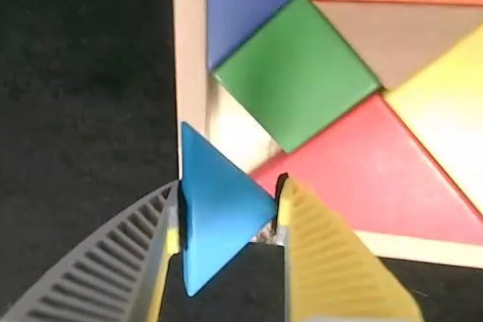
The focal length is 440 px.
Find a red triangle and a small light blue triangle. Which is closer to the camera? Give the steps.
Red triangle: pixel (367, 171), depth: about 14.5 cm
Small light blue triangle: pixel (213, 209), depth: about 11.4 cm
Comparison: 11.4 < 14.5
Answer: small light blue triangle
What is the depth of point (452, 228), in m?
0.147
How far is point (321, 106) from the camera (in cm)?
13.8
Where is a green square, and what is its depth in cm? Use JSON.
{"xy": [299, 73], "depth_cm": 13.6}
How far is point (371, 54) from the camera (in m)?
0.131
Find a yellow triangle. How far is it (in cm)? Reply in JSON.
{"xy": [475, 123], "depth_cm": 13.3}
